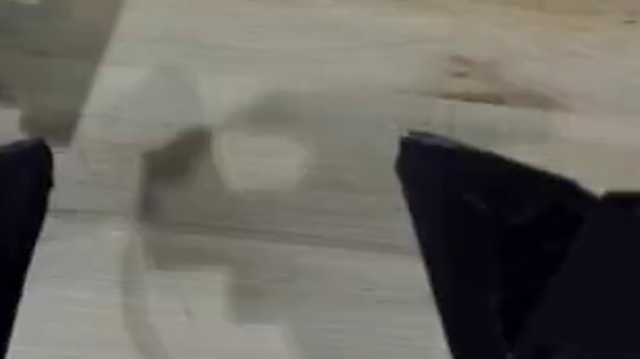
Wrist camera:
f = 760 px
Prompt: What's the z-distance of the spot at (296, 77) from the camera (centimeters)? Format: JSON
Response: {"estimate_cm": 43.4}

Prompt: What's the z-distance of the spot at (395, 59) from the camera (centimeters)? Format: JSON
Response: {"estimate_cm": 44.2}

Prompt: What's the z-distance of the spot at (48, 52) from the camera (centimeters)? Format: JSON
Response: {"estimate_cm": 41.3}

